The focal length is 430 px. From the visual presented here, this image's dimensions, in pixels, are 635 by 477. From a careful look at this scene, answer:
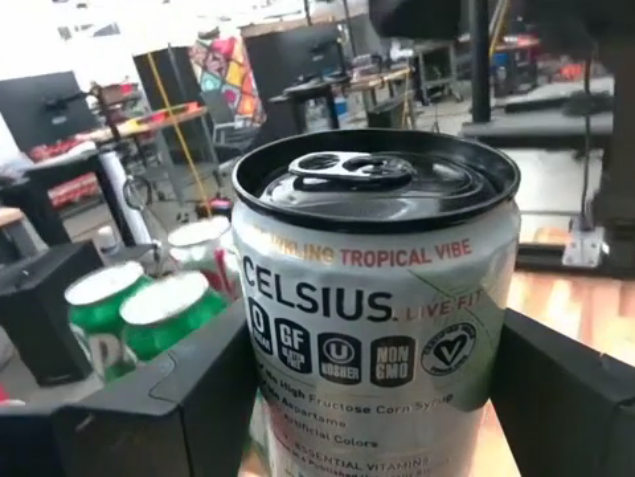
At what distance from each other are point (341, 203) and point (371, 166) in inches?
0.59

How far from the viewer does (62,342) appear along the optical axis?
2088mm

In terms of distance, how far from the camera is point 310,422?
8.1 centimetres

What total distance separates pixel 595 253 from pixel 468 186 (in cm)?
73.6

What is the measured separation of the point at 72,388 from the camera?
6.853ft

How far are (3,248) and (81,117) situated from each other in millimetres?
1075

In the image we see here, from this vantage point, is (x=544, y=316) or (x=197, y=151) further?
(x=197, y=151)

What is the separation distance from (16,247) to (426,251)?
2988 mm

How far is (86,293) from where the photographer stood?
0.30 meters

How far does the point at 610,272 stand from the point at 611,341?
0.519ft

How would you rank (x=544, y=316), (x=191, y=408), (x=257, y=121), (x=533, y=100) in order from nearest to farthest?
(x=191, y=408) → (x=544, y=316) → (x=533, y=100) → (x=257, y=121)

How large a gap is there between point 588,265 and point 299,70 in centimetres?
397.7

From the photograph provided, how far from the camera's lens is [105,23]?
4438mm

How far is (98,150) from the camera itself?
10.036ft

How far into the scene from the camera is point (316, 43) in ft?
13.55

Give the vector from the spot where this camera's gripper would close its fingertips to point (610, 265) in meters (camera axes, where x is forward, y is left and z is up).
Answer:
(0.535, -0.440, -0.022)

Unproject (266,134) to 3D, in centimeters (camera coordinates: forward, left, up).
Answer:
(519.1, 60.8, 124.9)

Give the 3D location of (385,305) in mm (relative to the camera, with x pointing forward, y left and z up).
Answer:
(67, -11, -10)

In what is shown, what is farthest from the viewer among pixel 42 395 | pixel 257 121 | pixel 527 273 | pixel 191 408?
pixel 257 121

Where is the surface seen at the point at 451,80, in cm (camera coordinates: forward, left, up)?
(587.2, -186.1, 218.8)

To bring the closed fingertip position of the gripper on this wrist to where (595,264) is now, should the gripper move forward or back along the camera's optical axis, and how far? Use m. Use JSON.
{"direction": "forward", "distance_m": 0.546}

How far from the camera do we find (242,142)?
16.719 feet

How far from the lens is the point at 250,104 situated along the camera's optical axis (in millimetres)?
5201

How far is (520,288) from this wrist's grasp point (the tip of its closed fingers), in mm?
655

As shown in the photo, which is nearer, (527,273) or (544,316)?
(544,316)

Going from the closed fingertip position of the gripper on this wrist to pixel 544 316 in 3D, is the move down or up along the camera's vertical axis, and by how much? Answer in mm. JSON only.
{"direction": "down", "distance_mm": 91}

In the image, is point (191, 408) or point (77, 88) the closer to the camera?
point (191, 408)
